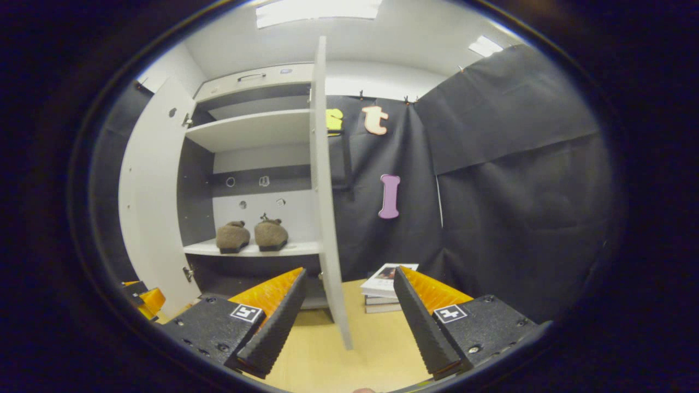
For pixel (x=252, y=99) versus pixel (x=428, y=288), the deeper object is pixel (x=252, y=99).
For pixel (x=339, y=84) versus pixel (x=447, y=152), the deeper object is pixel (x=339, y=84).
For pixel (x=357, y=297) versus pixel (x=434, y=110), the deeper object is pixel (x=434, y=110).
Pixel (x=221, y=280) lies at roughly 19.0 inches from the camera.
